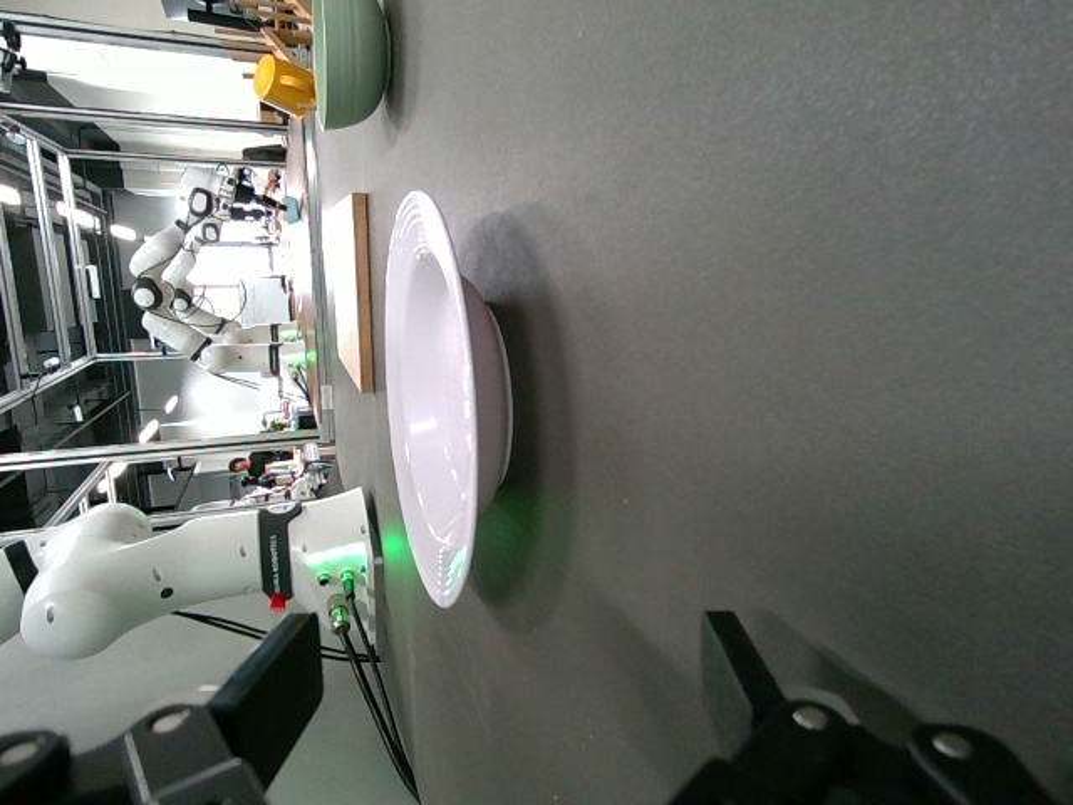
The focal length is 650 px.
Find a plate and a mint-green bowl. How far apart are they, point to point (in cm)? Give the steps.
Plate: at (448, 373), depth ≈ 38.7 cm
Mint-green bowl: at (352, 41), depth ≈ 51.5 cm
Difference in the image plane ≈ 28.9 cm
Depth difference = 51.5 - 38.7 = 12.8 cm
Distance = sqrt(difference in the image plane^2 + depth difference^2) = sqrt(28.9^2 + 12.8^2) = 31.6 cm
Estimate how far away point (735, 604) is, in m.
0.167
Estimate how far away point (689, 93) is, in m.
0.170
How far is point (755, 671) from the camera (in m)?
0.121
